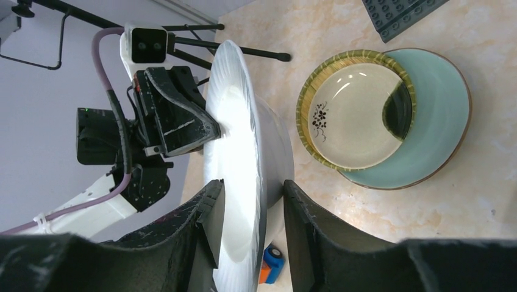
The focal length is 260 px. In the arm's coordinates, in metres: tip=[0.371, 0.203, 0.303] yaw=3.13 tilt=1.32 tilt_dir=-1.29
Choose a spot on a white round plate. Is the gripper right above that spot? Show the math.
White round plate: pixel (259, 145)
Where the gripper would land: (424, 211)
Error right in the image ~ 0.030 m (as if seen from straight overhead; perspective puts the point's pixel left of the landing spot)
Error up in the image ~ 0.010 m
Image right, in the arm's axes = (cos(yaw), sin(yaw)) = (cos(3.13), sin(3.13)) = (-1.000, 0.012)
Image up, in the arm's axes = (-sin(yaw), cos(yaw)) = (-0.012, -1.000)
Move = error right * image right + error up * image up = 0.030 * (-1.000, 0.012) + 0.010 * (-0.012, -1.000) = (-0.030, -0.010) m
New position = tip + move = (0.371, 0.203) + (-0.030, -0.010) = (0.341, 0.193) m
Distance to move = sqrt((-0.030)**2 + (-0.010)**2) = 0.032 m
Lined up (within 0.02 m)? 0.032 >= 0.02, so no
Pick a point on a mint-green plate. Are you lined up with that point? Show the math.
Mint-green plate: pixel (430, 146)
Where the gripper would land: (424, 211)
Error right in the image ~ 0.028 m
Error up in the image ~ 0.074 m
Image right, in the arm's axes = (cos(yaw), sin(yaw)) = (cos(3.13), sin(3.13)) = (-1.000, 0.012)
Image up, in the arm's axes = (-sin(yaw), cos(yaw)) = (-0.012, -1.000)
Move = error right * image right + error up * image up = 0.028 * (-1.000, 0.012) + 0.074 * (-0.012, -1.000) = (-0.029, -0.074) m
New position = tip + move = (0.371, 0.203) + (-0.029, -0.074) = (0.342, 0.129) m
Distance to move = sqrt((-0.029)**2 + (-0.074)**2) = 0.079 m
Lined up (within 0.02 m)? 0.079 >= 0.02, so no
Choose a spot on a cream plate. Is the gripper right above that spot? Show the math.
Cream plate: pixel (360, 120)
Where the gripper would land: (424, 211)
Error right in the image ~ -0.053 m
Error up in the image ~ 0.133 m
Image right, in the arm's axes = (cos(yaw), sin(yaw)) = (cos(3.13), sin(3.13)) = (-1.000, 0.012)
Image up, in the arm's axes = (-sin(yaw), cos(yaw)) = (-0.012, -1.000)
Move = error right * image right + error up * image up = -0.053 * (-1.000, 0.012) + 0.133 * (-0.012, -1.000) = (0.051, -0.134) m
New position = tip + move = (0.371, 0.203) + (0.051, -0.134) = (0.422, 0.069) m
Distance to move = sqrt(0.051**2 + (-0.134)**2) = 0.143 m
Lined up (within 0.02 m)? 0.143 >= 0.02, so no
